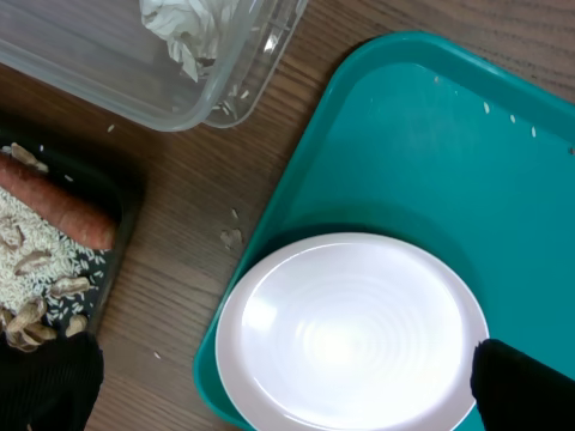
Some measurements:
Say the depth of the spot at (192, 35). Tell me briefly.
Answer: Depth: 201 millimetres.
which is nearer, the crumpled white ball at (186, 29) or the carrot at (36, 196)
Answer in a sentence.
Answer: The closer one is the crumpled white ball.
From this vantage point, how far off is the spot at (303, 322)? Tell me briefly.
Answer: Roughly 287 millimetres.
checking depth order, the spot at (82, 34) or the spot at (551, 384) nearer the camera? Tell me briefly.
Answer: Should be the spot at (551, 384).
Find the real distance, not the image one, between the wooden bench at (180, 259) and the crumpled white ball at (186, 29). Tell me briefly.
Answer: Straight line: 156 millimetres.
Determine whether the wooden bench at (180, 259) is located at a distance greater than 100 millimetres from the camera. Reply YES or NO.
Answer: YES
